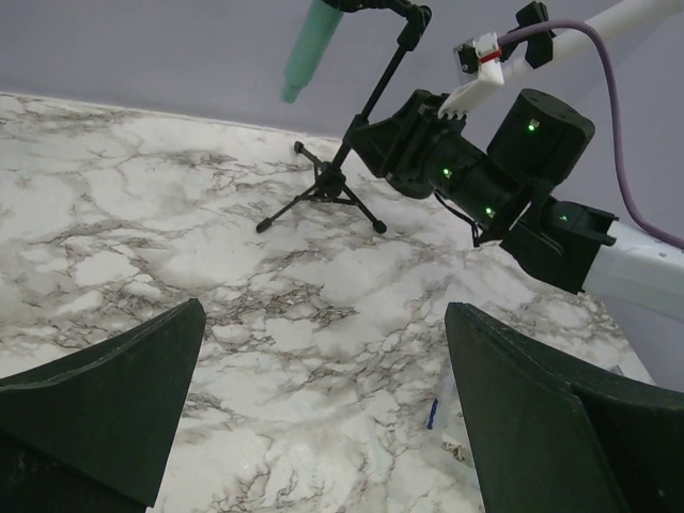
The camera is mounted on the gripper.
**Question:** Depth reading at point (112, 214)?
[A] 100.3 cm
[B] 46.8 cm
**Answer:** [B] 46.8 cm

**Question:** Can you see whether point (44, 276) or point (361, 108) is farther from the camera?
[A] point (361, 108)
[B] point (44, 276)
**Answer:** [A] point (361, 108)

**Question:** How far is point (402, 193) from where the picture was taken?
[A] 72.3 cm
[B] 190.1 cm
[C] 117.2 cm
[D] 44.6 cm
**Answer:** [A] 72.3 cm

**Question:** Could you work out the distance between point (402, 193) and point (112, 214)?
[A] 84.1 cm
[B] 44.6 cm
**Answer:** [B] 44.6 cm

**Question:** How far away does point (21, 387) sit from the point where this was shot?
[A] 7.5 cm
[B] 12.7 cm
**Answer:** [A] 7.5 cm

